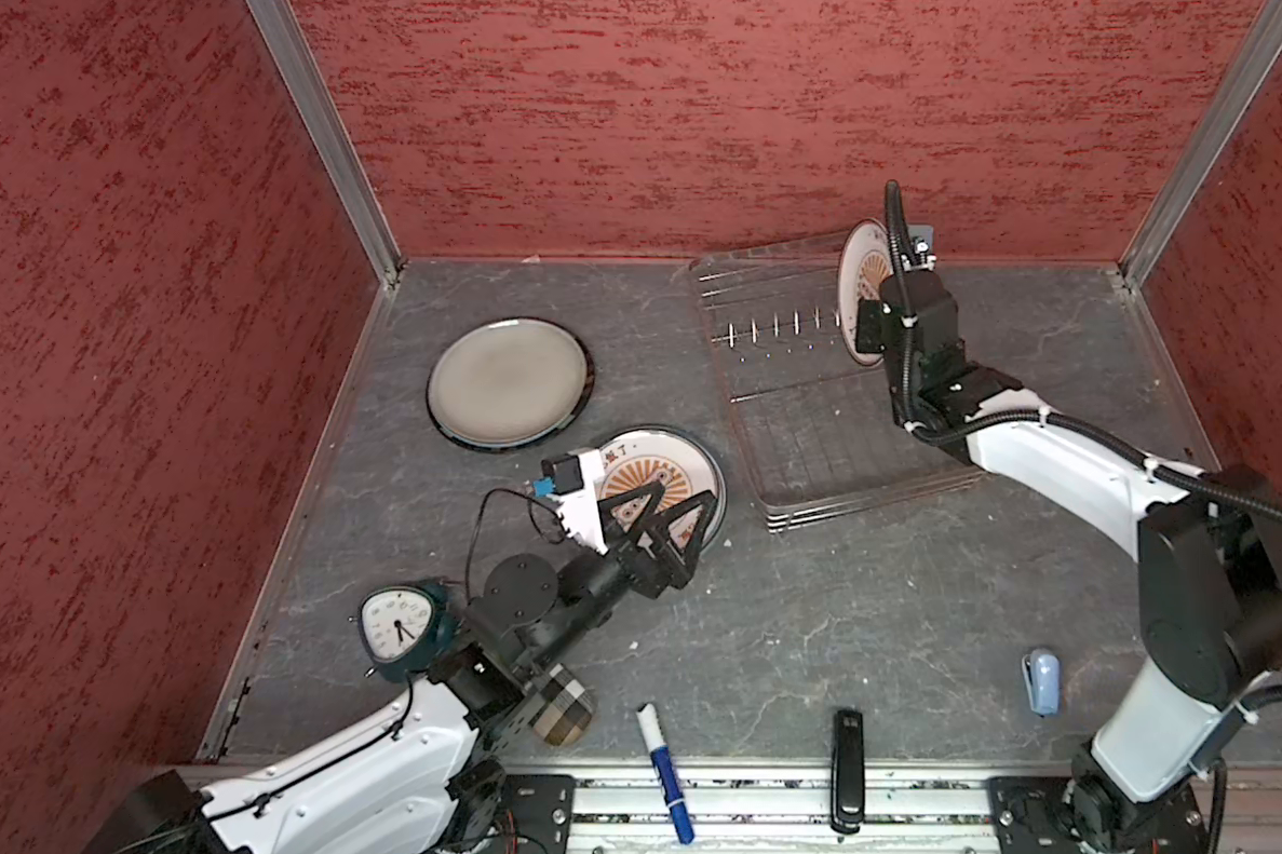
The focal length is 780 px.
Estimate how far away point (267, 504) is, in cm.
95.7
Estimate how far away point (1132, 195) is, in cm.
119.1
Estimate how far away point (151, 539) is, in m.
0.76
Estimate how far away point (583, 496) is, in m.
0.69
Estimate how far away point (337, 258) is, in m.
1.15
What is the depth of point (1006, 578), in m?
0.92
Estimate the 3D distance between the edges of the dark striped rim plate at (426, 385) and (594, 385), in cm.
22.3
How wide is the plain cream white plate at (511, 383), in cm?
22.1
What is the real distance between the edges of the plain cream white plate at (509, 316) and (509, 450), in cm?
20.5
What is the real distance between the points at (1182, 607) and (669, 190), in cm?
86.9
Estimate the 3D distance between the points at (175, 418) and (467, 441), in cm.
31.3
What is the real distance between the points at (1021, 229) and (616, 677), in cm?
88.1
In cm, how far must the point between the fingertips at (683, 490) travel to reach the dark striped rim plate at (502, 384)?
39.7
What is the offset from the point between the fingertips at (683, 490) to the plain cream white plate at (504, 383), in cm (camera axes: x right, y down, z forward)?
-25.8, -8.8, 28.9
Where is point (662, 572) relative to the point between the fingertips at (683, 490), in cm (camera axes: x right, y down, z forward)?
-1.4, 5.9, -7.2
